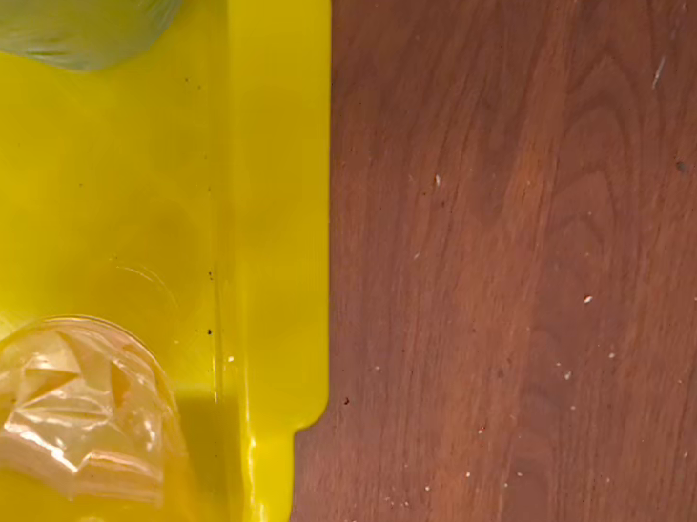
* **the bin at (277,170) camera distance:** 13.1 cm.
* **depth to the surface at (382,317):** 24.5 cm.
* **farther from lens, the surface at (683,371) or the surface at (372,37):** The surface at (683,371).
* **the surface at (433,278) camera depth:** 24.7 cm.
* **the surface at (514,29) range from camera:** 23.9 cm.
